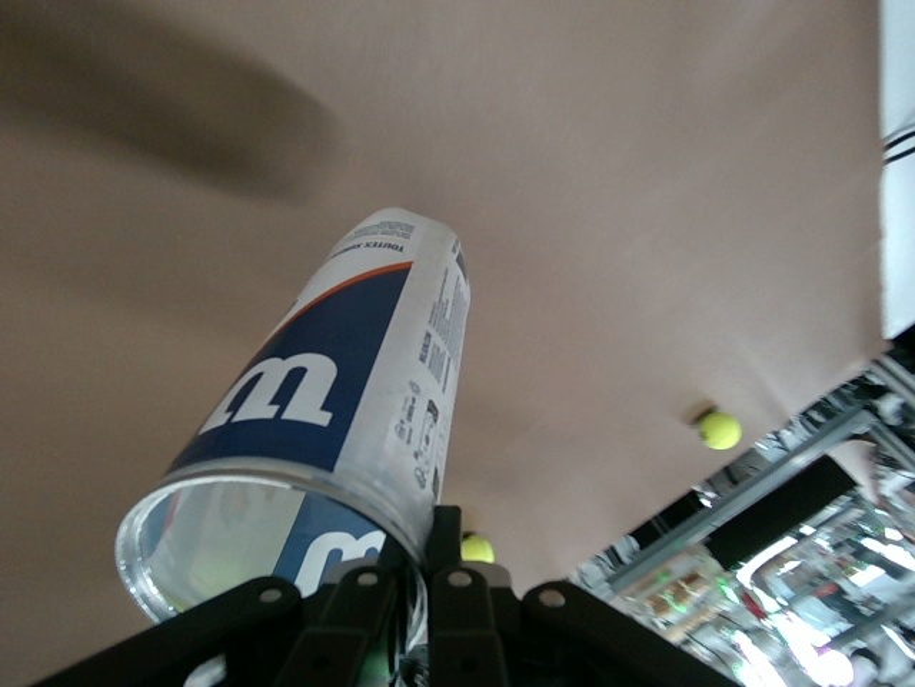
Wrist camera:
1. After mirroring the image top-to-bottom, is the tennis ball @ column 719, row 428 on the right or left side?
right
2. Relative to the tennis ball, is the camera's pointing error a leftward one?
yes
